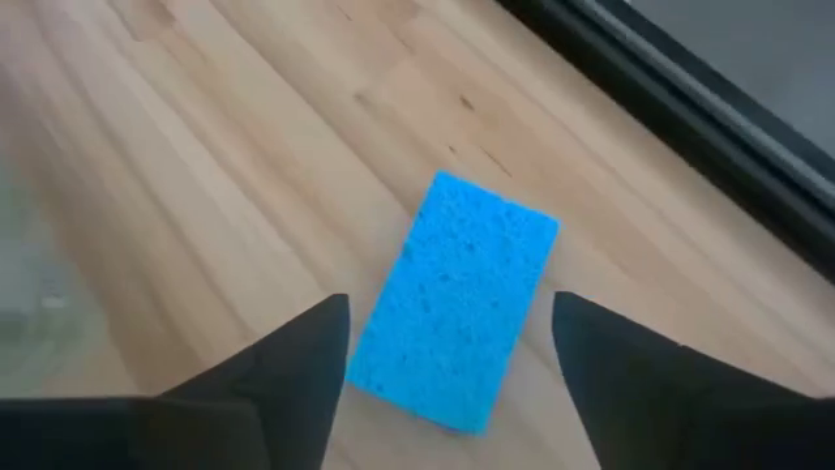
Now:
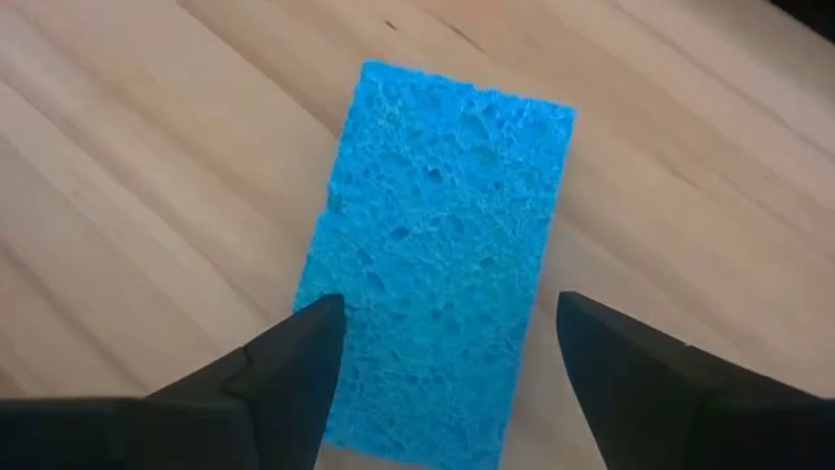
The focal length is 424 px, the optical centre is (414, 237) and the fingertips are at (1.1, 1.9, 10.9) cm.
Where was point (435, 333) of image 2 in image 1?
[458, 342]
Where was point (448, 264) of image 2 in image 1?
[471, 302]
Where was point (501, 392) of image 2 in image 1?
[493, 385]
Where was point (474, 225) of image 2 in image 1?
[490, 281]
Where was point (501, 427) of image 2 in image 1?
[490, 406]
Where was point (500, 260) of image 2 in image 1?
[503, 304]
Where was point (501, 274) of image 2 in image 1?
[503, 313]
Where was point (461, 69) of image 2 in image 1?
[494, 184]
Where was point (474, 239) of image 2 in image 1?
[488, 289]
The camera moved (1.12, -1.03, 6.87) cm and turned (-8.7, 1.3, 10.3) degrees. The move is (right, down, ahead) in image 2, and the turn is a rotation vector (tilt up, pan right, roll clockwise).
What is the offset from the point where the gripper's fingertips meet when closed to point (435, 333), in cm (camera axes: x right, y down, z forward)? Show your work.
In image 1: (458, 342)
Lens distortion: small
Without the rotation = (458, 342) rotated by (8.7, -1.3, -10.3) degrees = (459, 267)
Disparity in y = 267 - 333 = -66 px
Pixels from centre = 267 - 237 = 30 px
Depth = (focal length × move down - pixels from centre × move ahead) / disparity = (424 × (-1.03) - 30 × 6.87) / (-66) = (-436.72 - 206.1) / (-66) = -642.82 / (-66) = 9.7 cm
Right of the camera = (x - centre x) × depth / focal length = (435 - 414) × 9.7 / 424 = 0.5 cm
Down from the camera = (y - centre y) × depth / focal length = (333 - 237) × 9.7 / 424 = 2.2 cm
From the fingertips = (right, down, depth) - fingertips = (0.5, 2.2, 9.7) - (1.1, 1.9, 10.9) = (-0.6, 0.3, -1.2) cm
If I closed now, would that point be between the fingertips? yes
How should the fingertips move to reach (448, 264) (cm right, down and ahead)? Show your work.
In image 1: (471, 302)
Lens distortion: small
Without the rotation = (471, 302) rotated by (8.7, -1.3, -10.3) degrees = (466, 227)
Disparity in y = 227 - 264 = -37 px
Pixels from centre = 227 - 237 = -10 px
Depth = (focal length × move down - pixels from centre × move ahead) / disparity = (424 × (-1.03) - (-10) × 6.87) / (-37) = (-436.72 - (-68.7)) / (-37) = -368.02 / (-37) = 9.9 cm
Right of the camera = (x - centre x) × depth / focal length = (448 - 414) × 9.9 / 424 = 0.8 cm
Down from the camera = (y - centre y) × depth / focal length = (264 - 237) × 9.9 / 424 = 0.6 cm
From the fingertips = (right, down, depth) - fingertips = (0.8, 0.6, 9.9) - (1.1, 1.9, 10.9) = (-0.3, -1.3, -1.0) cm
If I closed now, would that point be between the fingertips? maybe
